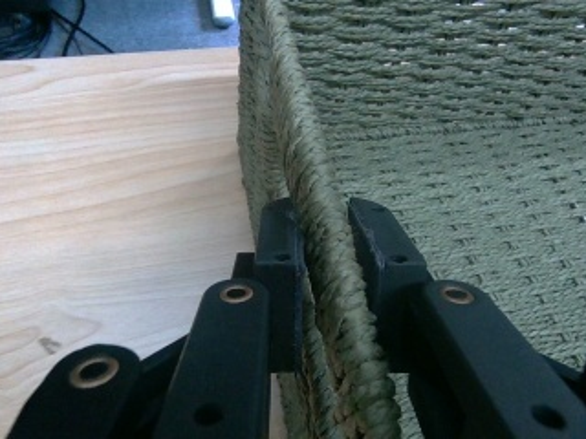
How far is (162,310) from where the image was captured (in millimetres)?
181

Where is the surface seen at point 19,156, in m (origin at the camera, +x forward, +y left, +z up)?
(0.220, 0.154, 0.036)

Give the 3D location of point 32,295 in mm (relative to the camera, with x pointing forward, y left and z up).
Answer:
(178, 119, -35)

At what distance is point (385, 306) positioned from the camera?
77mm

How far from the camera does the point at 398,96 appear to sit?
0.224 meters

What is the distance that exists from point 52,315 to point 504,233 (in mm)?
224

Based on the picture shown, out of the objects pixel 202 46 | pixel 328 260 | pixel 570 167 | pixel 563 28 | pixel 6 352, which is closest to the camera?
pixel 328 260

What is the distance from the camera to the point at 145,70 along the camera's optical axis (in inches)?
10.62

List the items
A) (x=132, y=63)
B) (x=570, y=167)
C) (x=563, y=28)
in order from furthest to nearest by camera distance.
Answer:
1. (x=132, y=63)
2. (x=570, y=167)
3. (x=563, y=28)

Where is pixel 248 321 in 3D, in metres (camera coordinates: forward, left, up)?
(0.065, 0.007, -0.017)

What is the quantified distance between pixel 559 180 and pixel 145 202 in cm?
23.6

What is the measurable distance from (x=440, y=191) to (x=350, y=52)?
0.090m

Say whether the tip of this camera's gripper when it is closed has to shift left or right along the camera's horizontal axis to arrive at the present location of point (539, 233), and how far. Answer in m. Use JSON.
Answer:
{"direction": "right", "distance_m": 0.123}

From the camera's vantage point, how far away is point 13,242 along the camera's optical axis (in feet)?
0.627

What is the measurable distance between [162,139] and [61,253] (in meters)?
0.086

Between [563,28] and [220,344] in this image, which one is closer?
[220,344]

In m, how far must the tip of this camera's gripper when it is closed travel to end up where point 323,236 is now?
0.029

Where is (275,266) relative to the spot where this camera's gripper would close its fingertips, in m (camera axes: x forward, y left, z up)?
(-0.038, 0.011, -0.001)

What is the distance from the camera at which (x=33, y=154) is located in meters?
0.221

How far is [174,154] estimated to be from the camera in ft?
0.762

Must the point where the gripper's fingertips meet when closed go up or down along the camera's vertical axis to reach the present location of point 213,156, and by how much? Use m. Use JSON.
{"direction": "up", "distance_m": 0.045}

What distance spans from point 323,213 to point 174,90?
8.37 inches

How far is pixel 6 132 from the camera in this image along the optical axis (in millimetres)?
228

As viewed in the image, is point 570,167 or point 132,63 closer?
point 570,167

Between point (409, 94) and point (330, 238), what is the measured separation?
17.0cm

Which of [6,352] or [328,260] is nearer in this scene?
[328,260]

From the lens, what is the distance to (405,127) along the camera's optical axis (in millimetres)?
245
